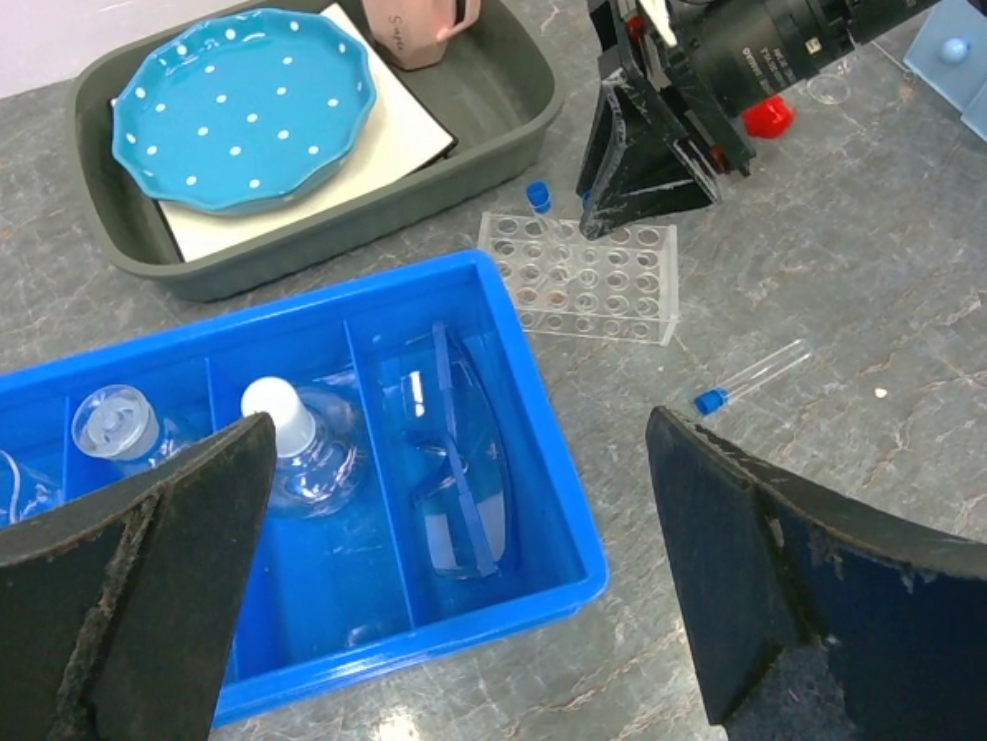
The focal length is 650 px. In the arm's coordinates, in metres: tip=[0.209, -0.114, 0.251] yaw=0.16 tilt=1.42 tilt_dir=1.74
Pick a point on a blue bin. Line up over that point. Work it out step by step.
Blue bin: pixel (347, 604)
Spot straight below the gripper: (493, 604)
Offset right in the picture ≈ -0.081 m
Offset up in the picture ≈ 0.001 m
Picture right, in the arm's axes = (cos(yaw), sin(yaw)) = (cos(0.16), sin(0.16)) = (0.987, 0.159)
Picture up, in the arm's axes = (-sin(yaw), cos(yaw)) = (-0.159, 0.987)
Move = offset right × picture right + offset up × picture up = -0.081 × (0.987, 0.159) + 0.001 × (-0.159, 0.987) = (-0.080, -0.012) m
Target = tip + move = (0.209, -0.114) + (-0.080, -0.012) = (0.129, -0.126) m
Distance to move = √((-0.080)² + (-0.012)²) = 0.081 m
Lined up before the move (within 0.02 m)? 0.081 ≥ 0.02, so no
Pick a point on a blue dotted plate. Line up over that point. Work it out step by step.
Blue dotted plate: pixel (245, 113)
Spot straight below the gripper: (493, 604)
Offset right in the picture ≈ -0.179 m
Offset up in the picture ≈ 0.344 m
Picture right, in the arm's axes = (cos(yaw), sin(yaw)) = (cos(0.16), sin(0.16)) = (0.987, 0.159)
Picture up, in the arm's axes = (-sin(yaw), cos(yaw)) = (-0.159, 0.987)
Move = offset right × picture right + offset up × picture up = -0.179 × (0.987, 0.159) + 0.344 × (-0.159, 0.987) = (-0.231, 0.311) m
Target = tip + move = (0.209, -0.114) + (-0.231, 0.311) = (-0.022, 0.197) m
Distance to move = √((-0.231)² + 0.311²) = 0.387 m
Lined up before the move (within 0.02 m)? 0.387 ≥ 0.02, so no
